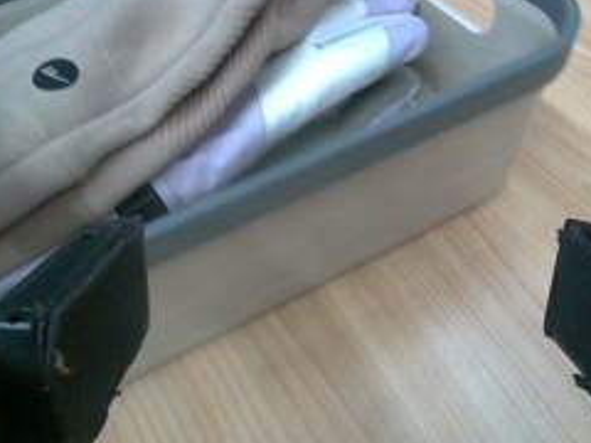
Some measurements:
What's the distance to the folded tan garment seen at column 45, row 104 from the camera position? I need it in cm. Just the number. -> 17.5
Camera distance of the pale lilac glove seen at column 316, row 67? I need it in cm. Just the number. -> 21.2
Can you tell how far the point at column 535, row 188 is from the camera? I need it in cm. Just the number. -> 25.7
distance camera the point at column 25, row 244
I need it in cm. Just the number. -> 17.4
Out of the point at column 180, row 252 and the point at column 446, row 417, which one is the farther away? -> point at column 446, row 417
